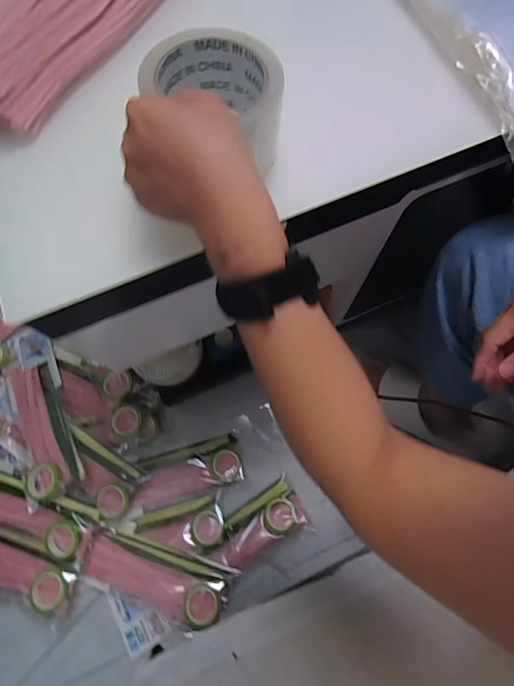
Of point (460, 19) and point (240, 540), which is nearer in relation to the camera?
point (460, 19)

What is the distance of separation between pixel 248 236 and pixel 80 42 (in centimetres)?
28.7

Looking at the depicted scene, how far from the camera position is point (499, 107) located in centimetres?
31.1

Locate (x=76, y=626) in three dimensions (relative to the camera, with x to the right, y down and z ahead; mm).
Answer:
(-320, 494, 712)

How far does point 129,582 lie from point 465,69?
0.858m

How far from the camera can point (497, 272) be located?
1.167 ft

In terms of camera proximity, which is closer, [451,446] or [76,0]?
[76,0]

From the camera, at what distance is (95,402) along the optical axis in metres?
0.775

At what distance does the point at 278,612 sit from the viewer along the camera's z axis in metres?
0.447

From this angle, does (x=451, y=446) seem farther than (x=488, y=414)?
Yes

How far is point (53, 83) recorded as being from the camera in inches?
12.41

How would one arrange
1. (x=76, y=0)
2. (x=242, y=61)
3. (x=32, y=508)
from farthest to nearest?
1. (x=32, y=508)
2. (x=76, y=0)
3. (x=242, y=61)

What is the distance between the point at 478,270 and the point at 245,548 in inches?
23.65

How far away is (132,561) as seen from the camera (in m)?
0.694

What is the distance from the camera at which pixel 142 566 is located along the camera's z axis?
27.32 inches

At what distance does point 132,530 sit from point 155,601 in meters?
0.118

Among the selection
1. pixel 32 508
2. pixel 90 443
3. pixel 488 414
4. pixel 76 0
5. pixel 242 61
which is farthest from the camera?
pixel 90 443

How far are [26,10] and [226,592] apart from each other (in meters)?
0.808

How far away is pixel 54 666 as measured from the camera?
2.287ft

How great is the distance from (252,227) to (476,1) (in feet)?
1.119

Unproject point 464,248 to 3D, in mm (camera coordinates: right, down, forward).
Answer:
(211, -98, 376)

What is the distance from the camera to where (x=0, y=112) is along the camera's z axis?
0.970 feet

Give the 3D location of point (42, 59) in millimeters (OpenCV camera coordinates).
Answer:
(-183, -243, 304)
